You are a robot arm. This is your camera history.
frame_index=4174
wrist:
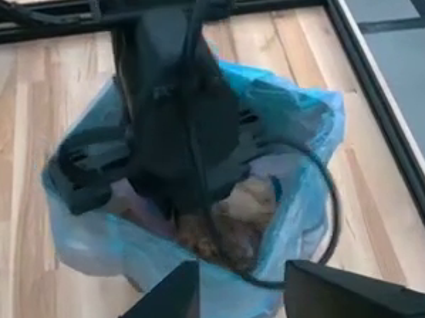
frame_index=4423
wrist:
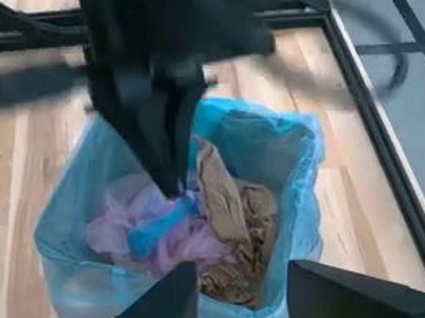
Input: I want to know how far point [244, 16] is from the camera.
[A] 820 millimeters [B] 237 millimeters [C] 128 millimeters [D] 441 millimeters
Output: [B]
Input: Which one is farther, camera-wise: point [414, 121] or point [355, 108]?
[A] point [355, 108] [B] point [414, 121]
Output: [B]
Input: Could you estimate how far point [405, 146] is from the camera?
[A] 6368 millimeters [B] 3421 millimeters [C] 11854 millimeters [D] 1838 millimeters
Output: [D]
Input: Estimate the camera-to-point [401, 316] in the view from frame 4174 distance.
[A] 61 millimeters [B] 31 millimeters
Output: [A]
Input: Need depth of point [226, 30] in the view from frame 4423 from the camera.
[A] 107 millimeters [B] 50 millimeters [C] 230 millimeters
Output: [C]
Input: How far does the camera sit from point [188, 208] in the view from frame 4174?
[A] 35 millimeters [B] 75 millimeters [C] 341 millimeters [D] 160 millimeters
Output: [C]
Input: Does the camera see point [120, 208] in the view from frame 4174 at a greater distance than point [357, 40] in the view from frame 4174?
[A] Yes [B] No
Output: [B]
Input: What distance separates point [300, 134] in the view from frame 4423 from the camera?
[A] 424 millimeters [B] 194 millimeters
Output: [A]
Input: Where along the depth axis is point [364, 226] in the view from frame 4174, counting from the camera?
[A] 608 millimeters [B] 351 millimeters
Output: [A]
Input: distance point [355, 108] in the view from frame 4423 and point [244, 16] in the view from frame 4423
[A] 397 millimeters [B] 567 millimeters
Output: [B]
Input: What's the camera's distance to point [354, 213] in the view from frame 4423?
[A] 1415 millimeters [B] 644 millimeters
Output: [B]
